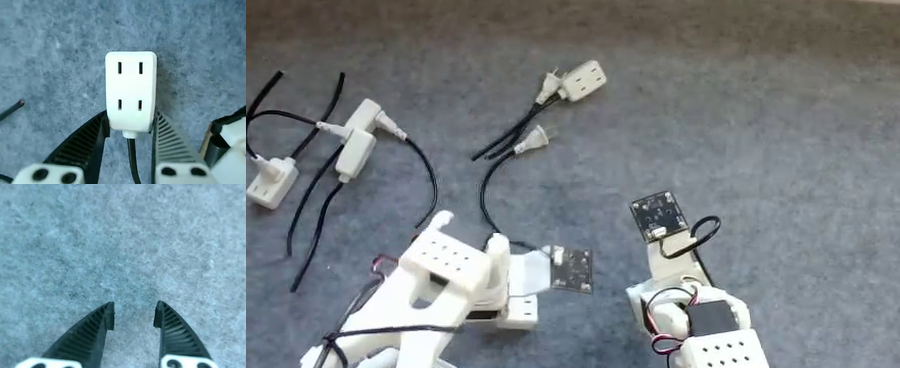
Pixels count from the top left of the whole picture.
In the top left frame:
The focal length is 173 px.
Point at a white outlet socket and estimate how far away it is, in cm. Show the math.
Pixel: (130, 89)
Edge pixels: (131, 51), (131, 138)
Size in the image = 138 − 51 = 87 px
True size ≈ 5.8 cm
Distance = focal length × true size / size in the image = 173 × 5.8 / 87 = 11.5 cm
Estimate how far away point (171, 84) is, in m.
0.125
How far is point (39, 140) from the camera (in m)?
0.143
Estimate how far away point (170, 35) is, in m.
0.111
